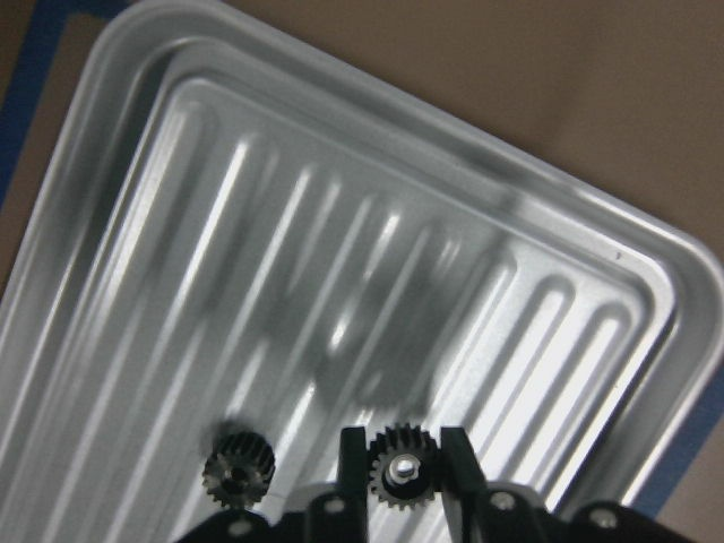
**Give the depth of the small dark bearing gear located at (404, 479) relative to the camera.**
6.4 in

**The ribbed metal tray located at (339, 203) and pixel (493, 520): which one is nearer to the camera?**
pixel (493, 520)

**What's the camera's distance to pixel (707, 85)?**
7.4 in

